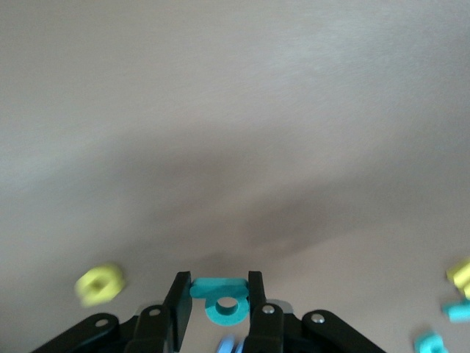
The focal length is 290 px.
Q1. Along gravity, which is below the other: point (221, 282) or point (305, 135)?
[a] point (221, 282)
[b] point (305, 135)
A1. [b]

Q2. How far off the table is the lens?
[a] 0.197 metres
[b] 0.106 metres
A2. [a]

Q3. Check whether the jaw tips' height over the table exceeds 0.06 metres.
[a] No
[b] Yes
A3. [a]

